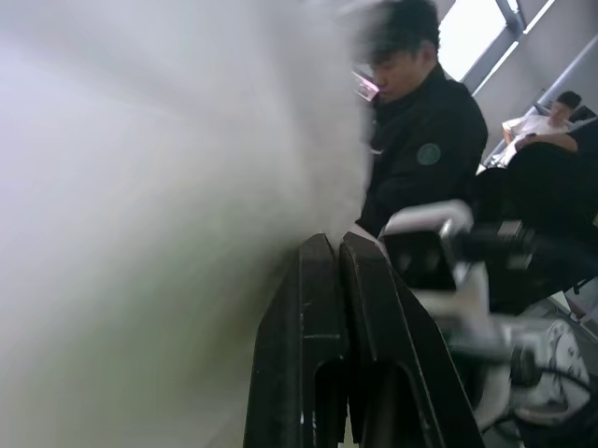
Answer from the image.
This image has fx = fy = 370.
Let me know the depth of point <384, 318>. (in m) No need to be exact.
It's 0.06 m away.
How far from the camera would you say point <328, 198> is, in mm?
About 93 mm.
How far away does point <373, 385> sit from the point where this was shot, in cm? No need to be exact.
It's 6 cm away.
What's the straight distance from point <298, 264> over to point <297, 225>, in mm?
The distance is about 16 mm.
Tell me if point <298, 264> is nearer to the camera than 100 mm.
yes
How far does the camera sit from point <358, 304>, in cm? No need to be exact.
It's about 7 cm away.
